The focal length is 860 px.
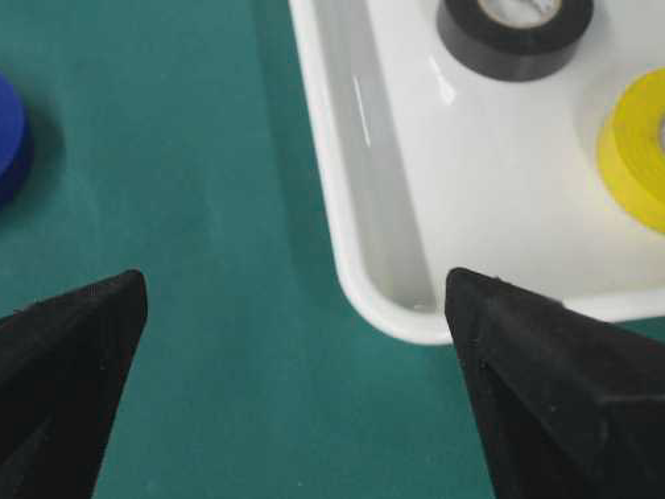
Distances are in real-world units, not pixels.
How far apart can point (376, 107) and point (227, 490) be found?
17.3 centimetres

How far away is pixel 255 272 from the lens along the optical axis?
13.16 inches

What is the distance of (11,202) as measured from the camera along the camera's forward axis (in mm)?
338

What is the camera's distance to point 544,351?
108 millimetres

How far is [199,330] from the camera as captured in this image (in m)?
0.322

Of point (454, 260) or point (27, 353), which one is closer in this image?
point (27, 353)

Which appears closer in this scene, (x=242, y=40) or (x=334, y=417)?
(x=334, y=417)

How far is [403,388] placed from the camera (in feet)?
1.045

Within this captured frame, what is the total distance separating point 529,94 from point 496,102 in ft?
0.052

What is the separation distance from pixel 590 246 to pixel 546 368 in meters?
0.258

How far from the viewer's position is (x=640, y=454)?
0.083 metres

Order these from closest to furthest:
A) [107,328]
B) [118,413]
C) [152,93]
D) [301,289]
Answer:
[107,328]
[118,413]
[301,289]
[152,93]

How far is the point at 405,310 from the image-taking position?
29.1 cm

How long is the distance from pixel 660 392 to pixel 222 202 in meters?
0.268

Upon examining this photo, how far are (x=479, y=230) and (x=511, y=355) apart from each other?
0.770 ft

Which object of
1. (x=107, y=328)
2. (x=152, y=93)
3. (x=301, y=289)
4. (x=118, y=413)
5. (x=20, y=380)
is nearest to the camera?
(x=20, y=380)

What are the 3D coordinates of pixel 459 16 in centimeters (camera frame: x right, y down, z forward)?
(5.5, -10.1, 37.4)

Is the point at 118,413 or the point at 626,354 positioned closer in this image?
the point at 626,354

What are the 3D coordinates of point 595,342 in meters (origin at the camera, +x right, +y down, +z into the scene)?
(0.034, 0.012, 0.110)

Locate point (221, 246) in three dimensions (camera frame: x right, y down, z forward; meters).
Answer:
(-0.044, -0.001, 0.338)

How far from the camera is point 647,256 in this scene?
0.352 metres

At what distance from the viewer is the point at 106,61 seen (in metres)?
0.372

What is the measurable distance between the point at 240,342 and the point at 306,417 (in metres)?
0.038
